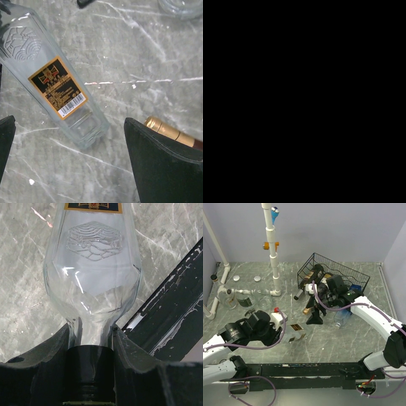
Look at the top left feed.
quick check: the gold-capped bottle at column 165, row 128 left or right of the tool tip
right
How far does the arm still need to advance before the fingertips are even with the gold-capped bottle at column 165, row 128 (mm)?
49 mm
